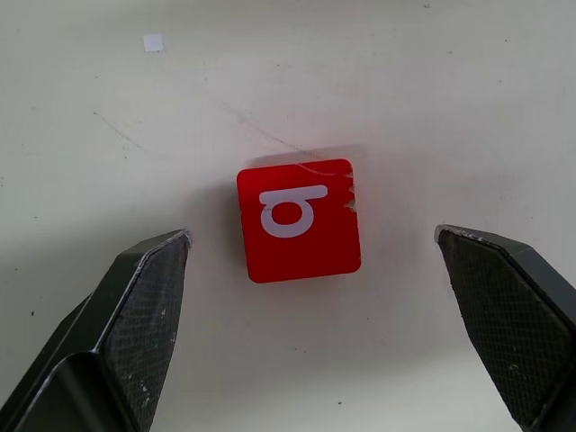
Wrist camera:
> the camera and the spot at (294,66) more than 4.4 centimeters apart?
yes
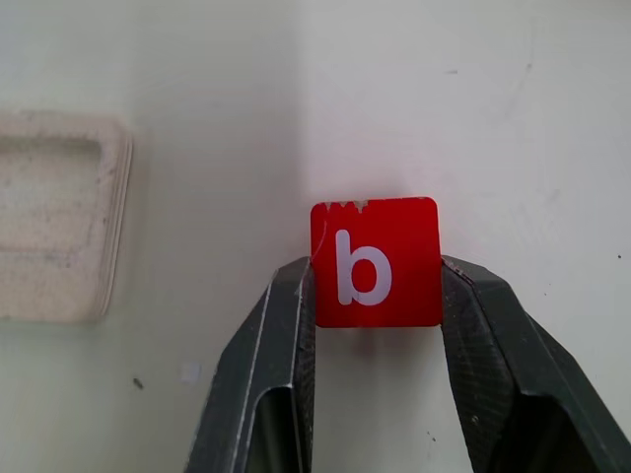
> the camera and the spot at (617,256) more than 14 centimeters apart?
no
